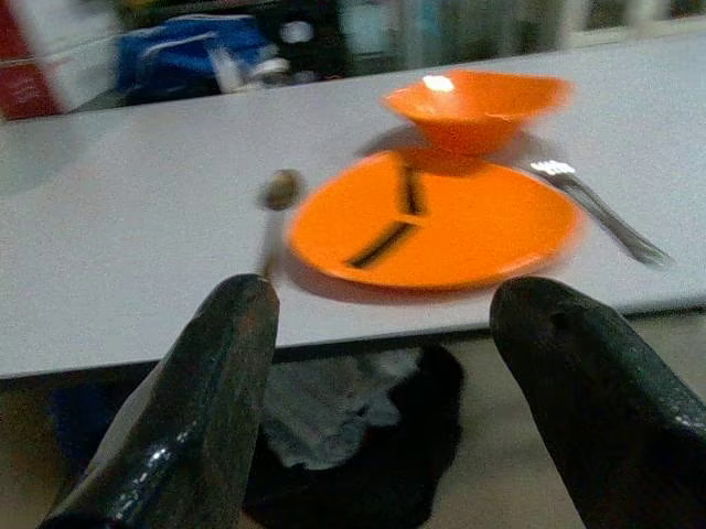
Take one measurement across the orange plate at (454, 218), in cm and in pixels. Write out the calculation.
True size ≈ 22.5 cm
Opposite edges: (295, 218), (581, 218)
Size in pixels = 581 − 295 = 286 px
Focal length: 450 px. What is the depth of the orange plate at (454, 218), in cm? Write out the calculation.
Distance from the camera = focal length × true size ÷ size in pixels = 450 × 22.5 ÷ 286 = 35.4 cm
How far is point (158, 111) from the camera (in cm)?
79.5
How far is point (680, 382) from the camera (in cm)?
6.2
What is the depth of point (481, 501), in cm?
85.1
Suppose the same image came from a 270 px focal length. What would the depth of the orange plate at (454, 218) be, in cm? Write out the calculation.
Distance from the camera = focal length × true size ÷ size in pixels = 270 × 22.5 ÷ 286 = 21.2 cm
